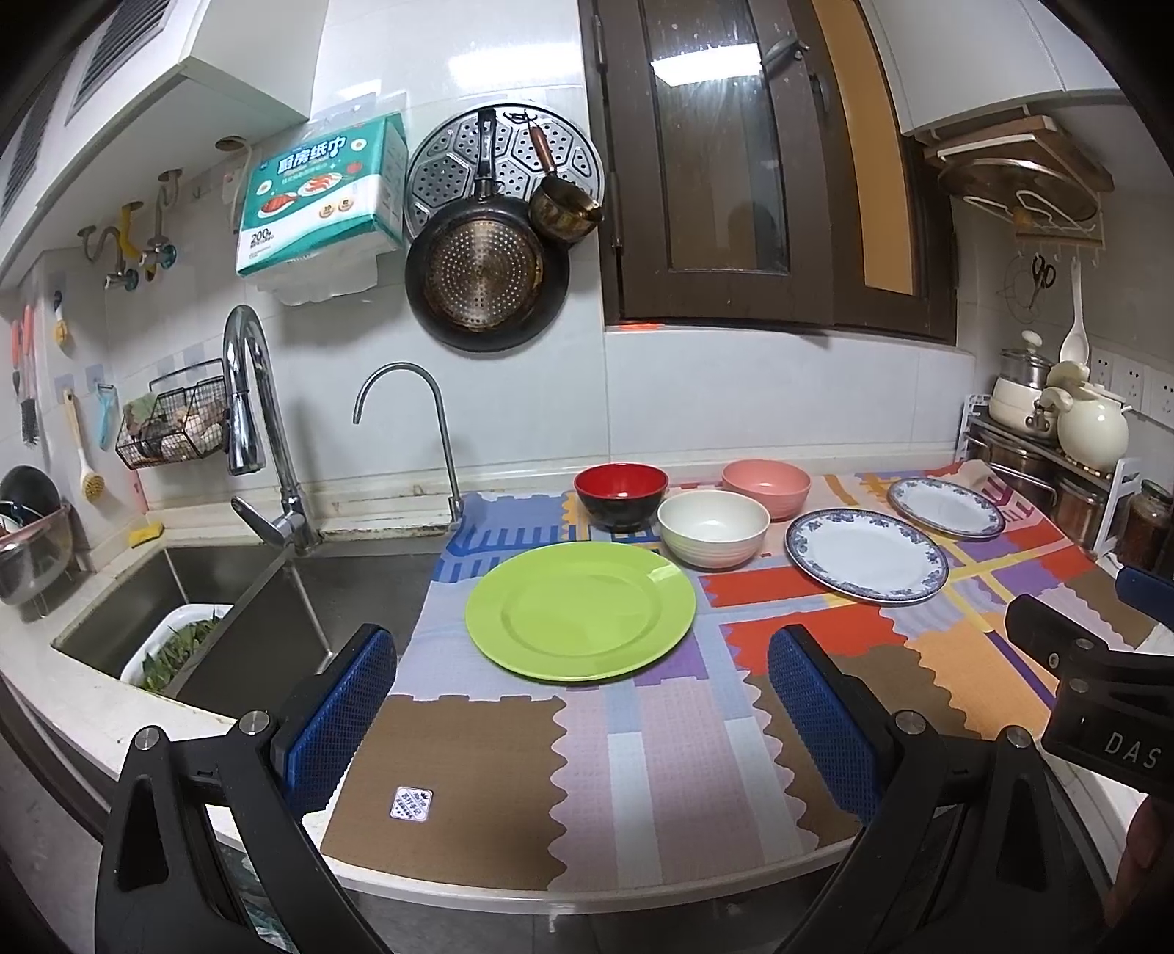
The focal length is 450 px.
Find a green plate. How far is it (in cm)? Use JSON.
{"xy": [580, 613], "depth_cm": 40.9}
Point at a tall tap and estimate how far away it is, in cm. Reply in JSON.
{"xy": [242, 428], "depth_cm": 34.6}
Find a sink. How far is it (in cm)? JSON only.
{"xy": [243, 624], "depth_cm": 44.3}
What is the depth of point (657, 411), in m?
0.635
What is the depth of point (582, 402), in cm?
62.7
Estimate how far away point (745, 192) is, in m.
0.535
